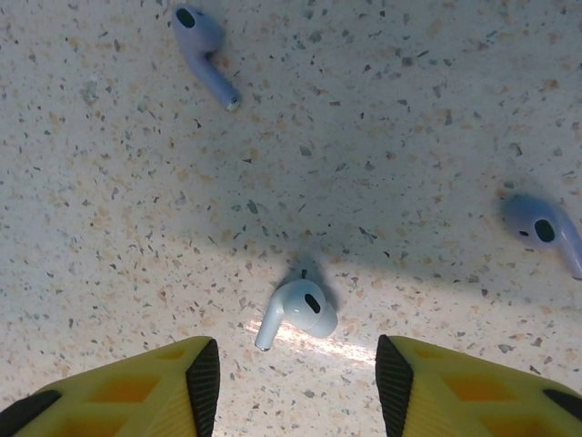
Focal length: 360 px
What is the remaining forward travel for the fingers to reach the lavender plastic earbud at (198,35), in metres?

0.05

Along the gripper's pointing direction, would the white earbud at (300,300) lie beyond a 0.01 metres advance?

Yes.

How far do I shift left or right to line up with the lavender plastic earbud at (198,35), in metres? Positive means right.

-0.03

